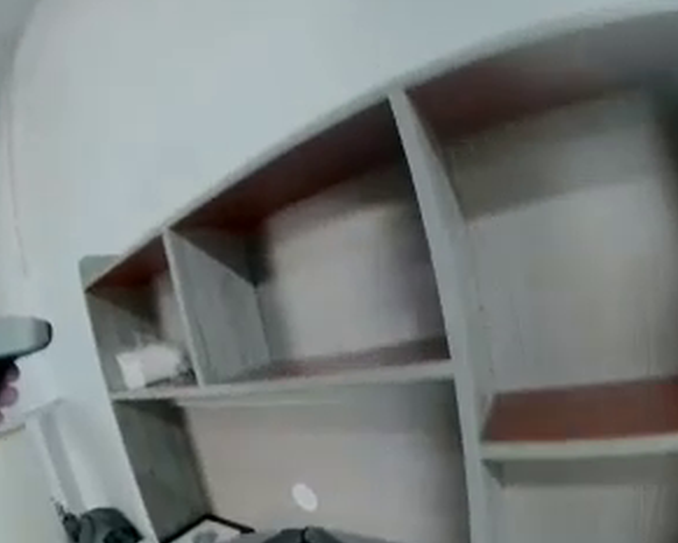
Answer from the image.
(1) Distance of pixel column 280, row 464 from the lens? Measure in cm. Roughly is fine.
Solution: ~51 centimeters.
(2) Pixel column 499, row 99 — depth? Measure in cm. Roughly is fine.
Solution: ~30 centimeters.
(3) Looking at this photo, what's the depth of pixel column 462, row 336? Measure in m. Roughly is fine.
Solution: ~0.24 meters.
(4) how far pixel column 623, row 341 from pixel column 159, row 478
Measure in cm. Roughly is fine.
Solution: ~77 centimeters.
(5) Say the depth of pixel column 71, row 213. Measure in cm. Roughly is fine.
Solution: ~86 centimeters.
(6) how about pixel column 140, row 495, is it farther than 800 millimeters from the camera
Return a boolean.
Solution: False
